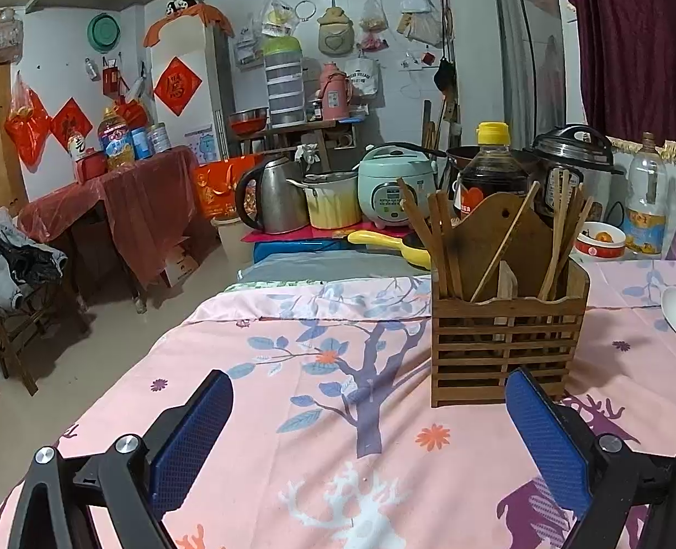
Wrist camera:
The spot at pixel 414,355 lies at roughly 38.1 centimetres from the camera.
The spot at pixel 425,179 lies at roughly 82.4 centimetres from the camera.
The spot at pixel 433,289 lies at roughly 27.2 centimetres from the camera.
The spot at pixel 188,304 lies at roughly 165.5 centimetres from the camera.
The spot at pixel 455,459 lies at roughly 24.2 centimetres from the camera.
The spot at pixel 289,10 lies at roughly 188.0 centimetres from the camera.
